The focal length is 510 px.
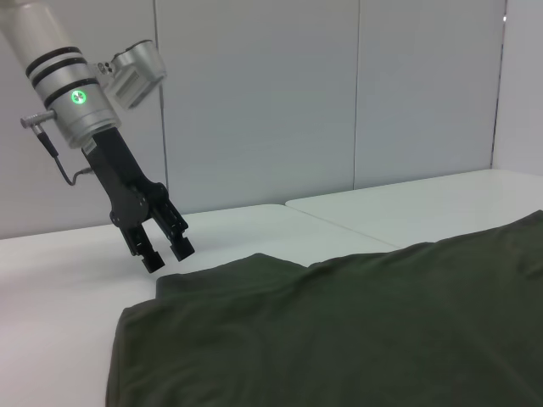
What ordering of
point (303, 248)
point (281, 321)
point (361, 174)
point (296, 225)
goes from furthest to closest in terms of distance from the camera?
1. point (361, 174)
2. point (296, 225)
3. point (303, 248)
4. point (281, 321)

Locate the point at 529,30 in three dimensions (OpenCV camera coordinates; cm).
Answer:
(54.3, -37.5, 111.6)

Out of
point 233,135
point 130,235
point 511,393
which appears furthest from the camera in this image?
point 233,135

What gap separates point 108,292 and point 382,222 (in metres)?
0.430

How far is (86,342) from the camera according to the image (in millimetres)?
458

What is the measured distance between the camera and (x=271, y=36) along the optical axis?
909 millimetres

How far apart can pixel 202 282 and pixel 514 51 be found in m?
0.954

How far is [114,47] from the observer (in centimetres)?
79.1

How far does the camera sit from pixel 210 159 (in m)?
0.905

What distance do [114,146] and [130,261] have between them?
6.75 inches

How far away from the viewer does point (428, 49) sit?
108.2 centimetres

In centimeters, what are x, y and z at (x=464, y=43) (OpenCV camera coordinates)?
(40.8, -35.0, 112.5)

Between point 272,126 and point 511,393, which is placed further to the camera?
point 272,126

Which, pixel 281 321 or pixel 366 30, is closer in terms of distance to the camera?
pixel 281 321

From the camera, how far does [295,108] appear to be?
96.4cm

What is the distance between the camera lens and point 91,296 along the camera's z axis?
0.556 meters

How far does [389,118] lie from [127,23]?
55.3cm

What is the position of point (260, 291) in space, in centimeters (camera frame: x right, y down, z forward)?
(-1.6, 8.6, 51.3)

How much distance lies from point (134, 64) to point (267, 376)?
1.232 ft

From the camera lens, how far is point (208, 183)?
0.913 m

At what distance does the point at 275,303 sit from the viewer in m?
0.491

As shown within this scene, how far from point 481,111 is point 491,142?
0.279 feet

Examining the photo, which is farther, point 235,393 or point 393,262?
point 393,262
